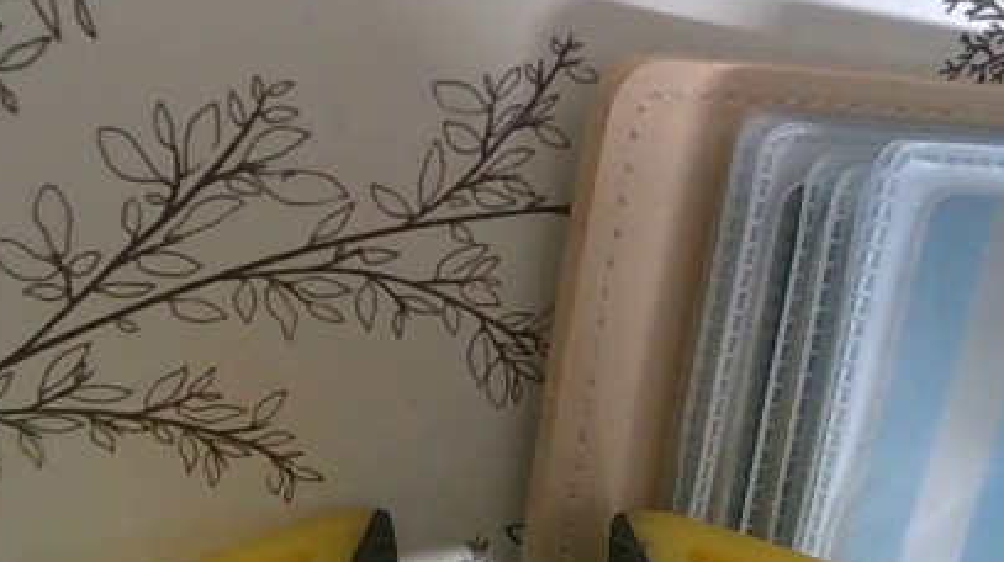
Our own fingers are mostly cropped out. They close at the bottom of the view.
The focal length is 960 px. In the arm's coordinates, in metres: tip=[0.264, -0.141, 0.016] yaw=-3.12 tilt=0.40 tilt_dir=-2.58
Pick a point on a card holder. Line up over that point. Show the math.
Card holder: at (659, 141)
Spot straight below the gripper: (488, 532)
Gap right in the image ≈ 0.016 m
Gap up in the image ≈ 0.040 m
Image right, in the arm's axes = (cos(yaw), sin(yaw)) = (cos(-3.12), sin(-3.12)) = (-1.000, -0.022)
Image up, in the arm's axes = (-sin(yaw), cos(yaw)) = (0.022, -1.000)
Move = gap right × image right + gap up × image up = 0.016 × (-1.000, -0.022) + 0.040 × (0.022, -1.000) = (-0.015, -0.040) m
Goal = tip + move = (0.264, -0.141) + (-0.015, -0.040) = (0.249, -0.181) m
Distance to move = √((-0.015)² + (-0.040)²) = 0.043 m
Lined up to begin with (within 0.02 m)? 0.043 ≥ 0.02, so no
